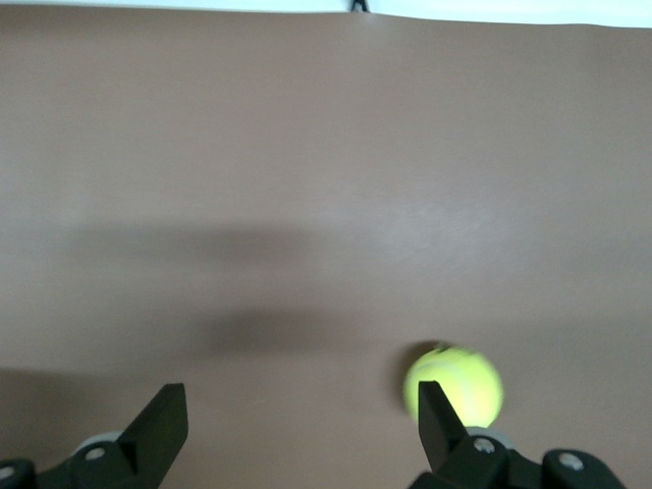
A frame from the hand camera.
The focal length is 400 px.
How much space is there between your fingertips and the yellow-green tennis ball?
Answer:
About 16.7 cm straight-line.
